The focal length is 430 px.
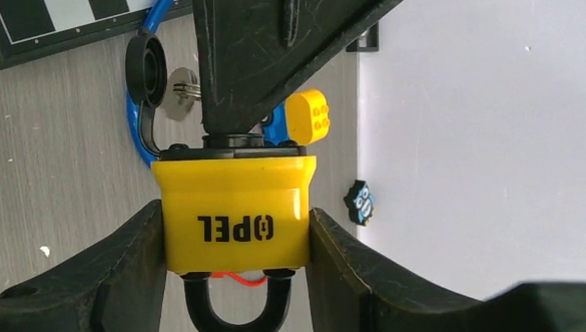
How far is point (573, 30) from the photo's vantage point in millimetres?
567

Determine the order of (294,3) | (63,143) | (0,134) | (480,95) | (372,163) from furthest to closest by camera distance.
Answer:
(372,163)
(480,95)
(63,143)
(0,134)
(294,3)

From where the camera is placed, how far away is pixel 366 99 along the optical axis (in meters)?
0.744

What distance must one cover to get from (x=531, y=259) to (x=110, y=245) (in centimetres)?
66.6

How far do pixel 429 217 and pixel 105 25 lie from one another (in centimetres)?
56.0

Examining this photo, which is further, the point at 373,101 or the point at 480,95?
the point at 373,101

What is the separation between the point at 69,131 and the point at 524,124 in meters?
0.567

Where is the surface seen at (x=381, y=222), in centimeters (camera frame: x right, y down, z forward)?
(15.0, 9.7, 77.2)

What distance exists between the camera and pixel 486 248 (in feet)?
2.210

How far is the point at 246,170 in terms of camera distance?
0.123 m

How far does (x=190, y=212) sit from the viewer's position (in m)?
0.123

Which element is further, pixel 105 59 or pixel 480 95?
pixel 480 95

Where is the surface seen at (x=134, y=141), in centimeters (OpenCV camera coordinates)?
(-15.2, -2.3, 40.1)

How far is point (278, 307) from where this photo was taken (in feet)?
0.457

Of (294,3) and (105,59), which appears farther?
(105,59)

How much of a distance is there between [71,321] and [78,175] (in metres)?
0.349

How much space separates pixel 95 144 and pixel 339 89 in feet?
1.326

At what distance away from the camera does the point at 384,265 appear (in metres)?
0.093

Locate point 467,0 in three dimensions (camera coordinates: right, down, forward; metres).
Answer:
(0.243, -0.233, 0.633)

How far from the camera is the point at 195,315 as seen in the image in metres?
0.136

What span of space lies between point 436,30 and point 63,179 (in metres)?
0.556

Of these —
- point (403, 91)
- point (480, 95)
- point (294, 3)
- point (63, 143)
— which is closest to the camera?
point (294, 3)

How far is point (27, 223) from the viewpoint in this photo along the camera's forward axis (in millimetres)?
336
